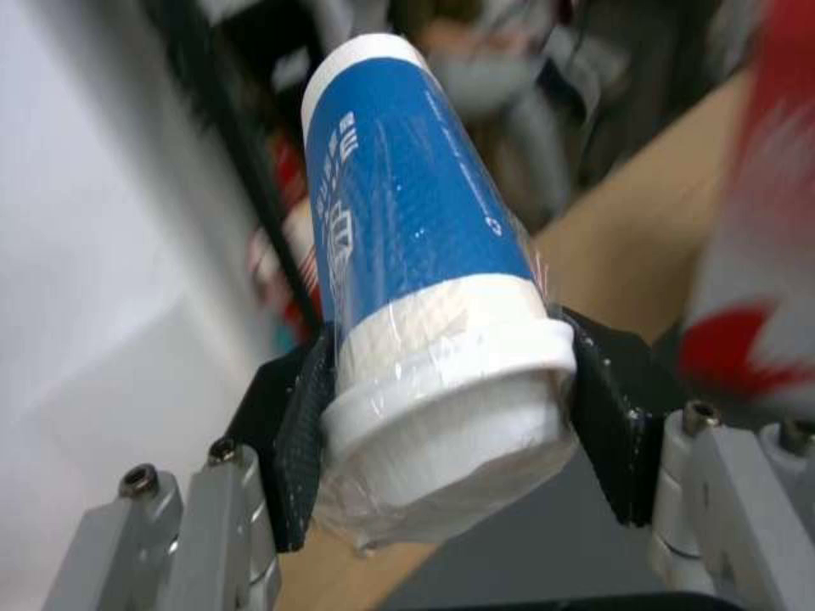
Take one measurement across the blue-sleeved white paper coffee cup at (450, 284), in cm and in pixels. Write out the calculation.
Physical span ≈ 6.3 cm
Opposite edges: (320, 291), (533, 280)
Apparent span = sqrt((533 - 320)^2 + (291 - 280)^2) = 213 px
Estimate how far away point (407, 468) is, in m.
0.098
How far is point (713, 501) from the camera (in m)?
0.071
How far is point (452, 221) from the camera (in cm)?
11.7
